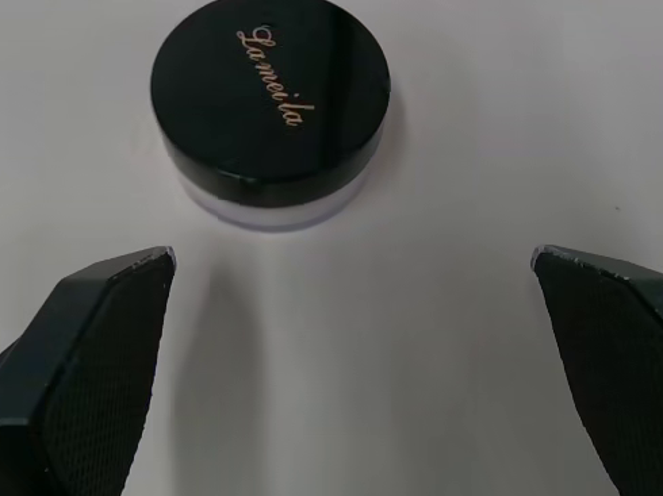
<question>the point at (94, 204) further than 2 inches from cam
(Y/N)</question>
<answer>Y</answer>
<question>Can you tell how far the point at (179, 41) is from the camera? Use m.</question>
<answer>Approximately 0.11 metres</answer>
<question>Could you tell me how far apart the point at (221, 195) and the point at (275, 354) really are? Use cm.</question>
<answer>Approximately 4 centimetres</answer>
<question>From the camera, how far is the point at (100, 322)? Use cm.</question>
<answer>Approximately 7 centimetres</answer>
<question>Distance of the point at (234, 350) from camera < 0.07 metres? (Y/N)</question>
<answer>N</answer>
